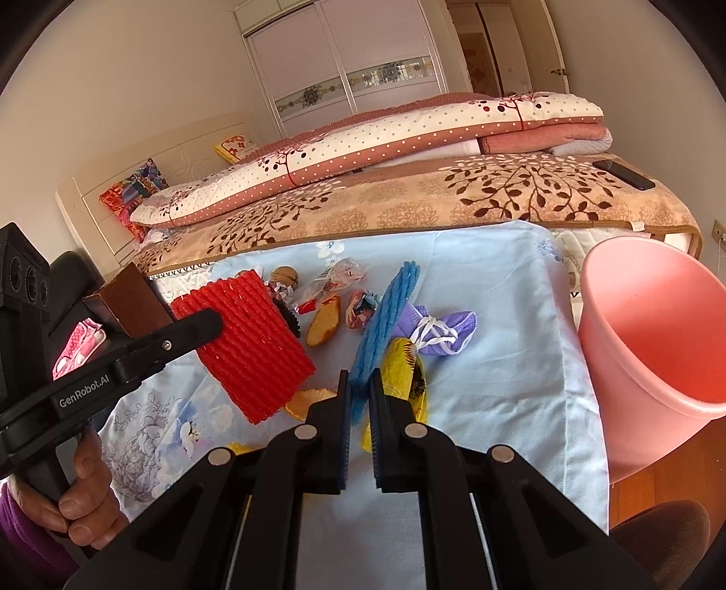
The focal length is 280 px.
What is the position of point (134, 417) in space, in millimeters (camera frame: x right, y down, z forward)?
(-288, 138, 248)

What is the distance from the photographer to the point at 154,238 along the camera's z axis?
40.63 inches

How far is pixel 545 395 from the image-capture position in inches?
5.95

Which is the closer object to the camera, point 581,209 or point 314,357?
point 314,357

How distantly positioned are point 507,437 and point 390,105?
2740 mm

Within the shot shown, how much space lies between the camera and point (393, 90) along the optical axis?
1.953m

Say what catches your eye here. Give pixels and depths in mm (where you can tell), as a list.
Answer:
- pink bin (653, 353)
- blue foam net (383, 331)
- yellow bag (405, 376): 184 mm
- purple mask (436, 331): 212 mm
- phone (626, 175)

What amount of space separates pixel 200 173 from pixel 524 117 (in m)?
1.885

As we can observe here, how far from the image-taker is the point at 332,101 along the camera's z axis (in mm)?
2162

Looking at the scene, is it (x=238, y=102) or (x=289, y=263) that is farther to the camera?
(x=238, y=102)

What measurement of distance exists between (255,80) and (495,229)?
10.202ft

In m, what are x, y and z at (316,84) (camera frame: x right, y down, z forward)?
(-0.425, -2.178, 2.058)

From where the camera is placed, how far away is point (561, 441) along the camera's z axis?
0.122 m

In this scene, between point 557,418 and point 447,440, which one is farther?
point 557,418

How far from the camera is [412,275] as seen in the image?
0.157m

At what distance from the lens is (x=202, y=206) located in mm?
847

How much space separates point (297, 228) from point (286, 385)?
41.9 centimetres

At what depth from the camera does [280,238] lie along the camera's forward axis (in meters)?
0.545
